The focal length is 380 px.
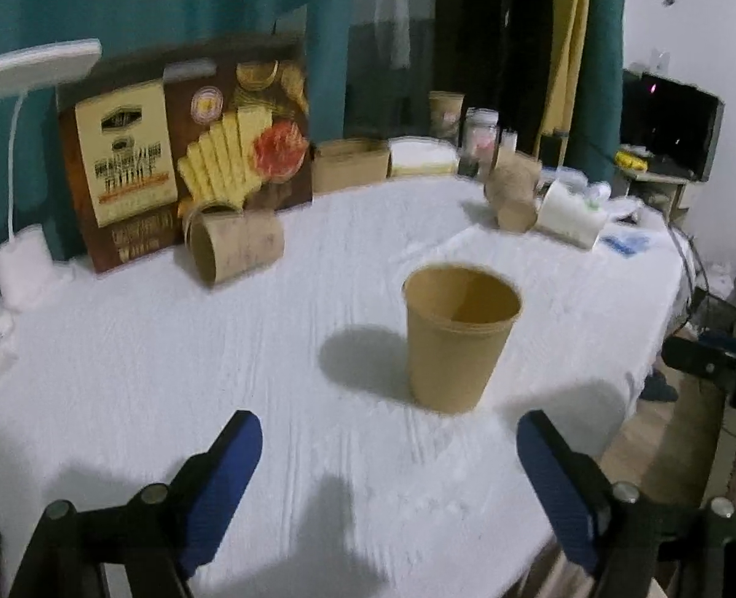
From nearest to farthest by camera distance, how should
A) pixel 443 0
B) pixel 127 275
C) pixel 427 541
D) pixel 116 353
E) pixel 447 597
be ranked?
pixel 447 597 → pixel 427 541 → pixel 116 353 → pixel 127 275 → pixel 443 0

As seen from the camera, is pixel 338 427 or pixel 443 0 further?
pixel 443 0

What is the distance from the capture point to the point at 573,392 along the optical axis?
0.817 feet

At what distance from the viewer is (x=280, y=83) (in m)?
0.436

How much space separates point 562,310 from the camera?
332mm

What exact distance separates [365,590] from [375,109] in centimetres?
157.5

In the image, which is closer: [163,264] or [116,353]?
[116,353]

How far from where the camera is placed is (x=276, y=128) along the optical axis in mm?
465

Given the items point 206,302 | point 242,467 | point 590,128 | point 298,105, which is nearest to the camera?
point 242,467

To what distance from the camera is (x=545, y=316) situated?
32.5 centimetres

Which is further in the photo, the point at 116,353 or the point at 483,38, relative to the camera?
the point at 483,38

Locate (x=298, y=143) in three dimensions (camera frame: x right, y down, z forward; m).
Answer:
(-0.100, -0.219, 0.497)

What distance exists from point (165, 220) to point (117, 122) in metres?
0.145

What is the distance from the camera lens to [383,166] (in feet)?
2.012

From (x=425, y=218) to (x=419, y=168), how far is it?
0.602 feet

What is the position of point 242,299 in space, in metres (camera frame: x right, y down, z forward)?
(-0.120, 0.000, 0.349)

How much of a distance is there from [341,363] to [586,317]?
23.6 cm

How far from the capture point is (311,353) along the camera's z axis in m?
0.289

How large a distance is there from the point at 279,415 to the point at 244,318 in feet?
0.388

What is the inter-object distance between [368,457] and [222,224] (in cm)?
25.4

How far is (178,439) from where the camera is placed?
0.216m

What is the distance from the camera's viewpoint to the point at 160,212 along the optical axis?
417 mm

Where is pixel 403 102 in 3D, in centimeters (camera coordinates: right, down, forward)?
(13.4, -79.3, 137.7)
